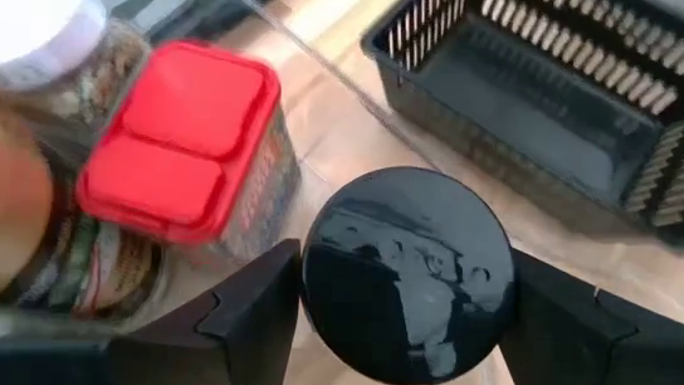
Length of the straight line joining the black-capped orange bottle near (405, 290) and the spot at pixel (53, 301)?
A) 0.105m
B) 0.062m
A
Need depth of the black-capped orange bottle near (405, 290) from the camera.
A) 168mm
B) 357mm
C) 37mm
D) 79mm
D
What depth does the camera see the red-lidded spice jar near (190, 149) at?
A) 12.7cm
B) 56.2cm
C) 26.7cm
A
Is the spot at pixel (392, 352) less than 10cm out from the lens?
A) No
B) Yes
B
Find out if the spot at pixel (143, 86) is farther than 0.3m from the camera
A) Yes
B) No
B
